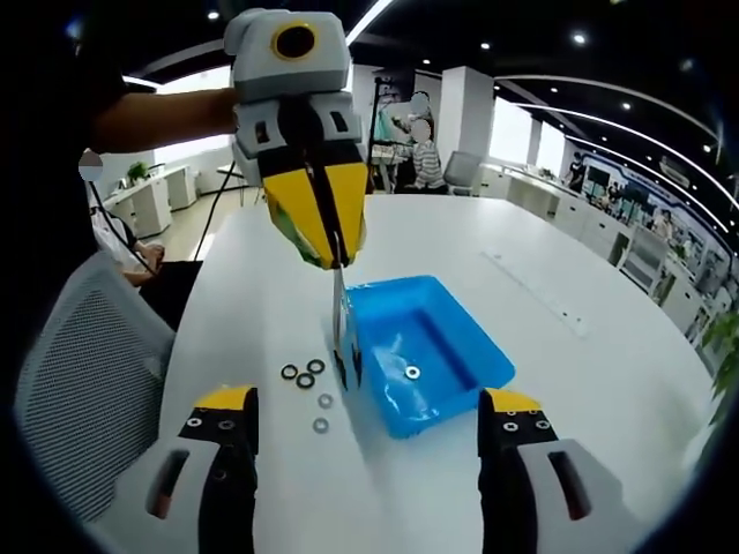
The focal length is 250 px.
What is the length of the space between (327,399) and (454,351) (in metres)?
0.149

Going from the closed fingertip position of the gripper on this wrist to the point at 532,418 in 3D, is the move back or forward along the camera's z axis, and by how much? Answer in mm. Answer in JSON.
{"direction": "back", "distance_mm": 31}

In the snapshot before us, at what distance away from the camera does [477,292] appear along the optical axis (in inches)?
14.62

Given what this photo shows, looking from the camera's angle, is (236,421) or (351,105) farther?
(351,105)

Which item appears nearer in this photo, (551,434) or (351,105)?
(551,434)

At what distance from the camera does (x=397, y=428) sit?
0.166 meters

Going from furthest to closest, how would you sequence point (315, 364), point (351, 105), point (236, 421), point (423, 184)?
point (423, 184) → point (315, 364) → point (351, 105) → point (236, 421)

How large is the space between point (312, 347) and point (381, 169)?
7.463ft

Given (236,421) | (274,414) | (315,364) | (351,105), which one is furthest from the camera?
(315,364)

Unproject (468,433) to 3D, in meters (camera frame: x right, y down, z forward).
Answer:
(0.090, 0.141, 0.182)

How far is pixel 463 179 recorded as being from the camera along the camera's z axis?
6.772 ft

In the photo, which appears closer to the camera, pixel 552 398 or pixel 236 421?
pixel 236 421

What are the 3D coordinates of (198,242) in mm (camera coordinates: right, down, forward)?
(-1750, -399, 2001)

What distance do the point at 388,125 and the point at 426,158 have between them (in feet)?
1.654

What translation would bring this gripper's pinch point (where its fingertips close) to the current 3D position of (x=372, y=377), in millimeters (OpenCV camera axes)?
(-3, 25, 83)

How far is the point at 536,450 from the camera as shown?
0.069 meters

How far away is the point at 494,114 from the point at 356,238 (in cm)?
526.0

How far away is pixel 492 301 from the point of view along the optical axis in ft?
1.158

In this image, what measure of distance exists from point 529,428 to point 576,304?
427 mm

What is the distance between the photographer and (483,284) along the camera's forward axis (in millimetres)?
391

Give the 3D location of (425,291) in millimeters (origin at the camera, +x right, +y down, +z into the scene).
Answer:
(70, 12, 307)

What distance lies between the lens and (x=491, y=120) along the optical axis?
129.88 inches

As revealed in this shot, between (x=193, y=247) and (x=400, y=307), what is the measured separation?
95.78 inches

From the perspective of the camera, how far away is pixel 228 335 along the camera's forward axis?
10.27 inches

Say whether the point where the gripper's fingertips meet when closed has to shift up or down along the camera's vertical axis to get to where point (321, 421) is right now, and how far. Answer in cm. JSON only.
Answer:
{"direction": "down", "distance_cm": 6.3}

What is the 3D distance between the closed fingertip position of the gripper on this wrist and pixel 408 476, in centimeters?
10.3

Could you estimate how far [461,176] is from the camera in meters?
2.065
